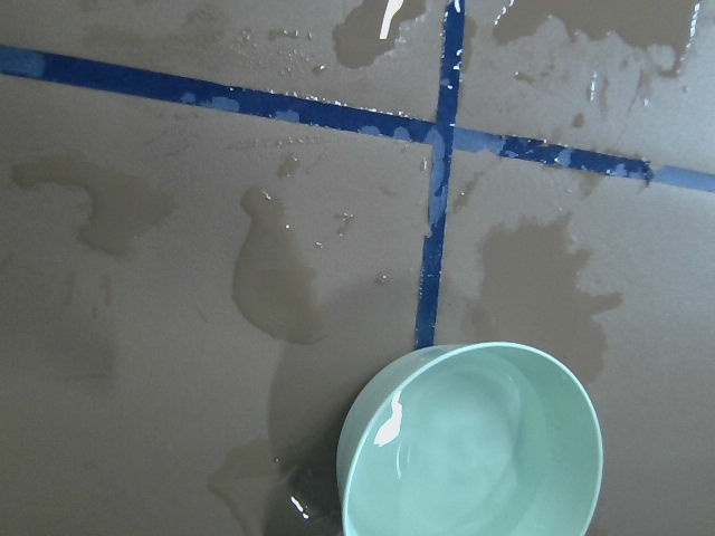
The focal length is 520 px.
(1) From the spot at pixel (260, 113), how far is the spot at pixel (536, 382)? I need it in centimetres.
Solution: About 17 centimetres, straight-line.
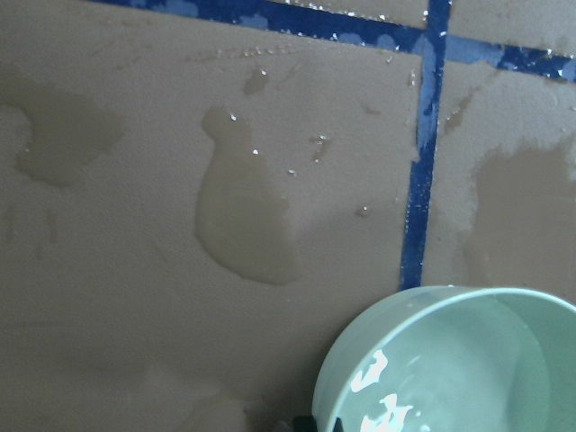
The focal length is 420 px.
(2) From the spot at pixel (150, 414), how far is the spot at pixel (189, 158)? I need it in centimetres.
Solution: About 9 centimetres, straight-line.
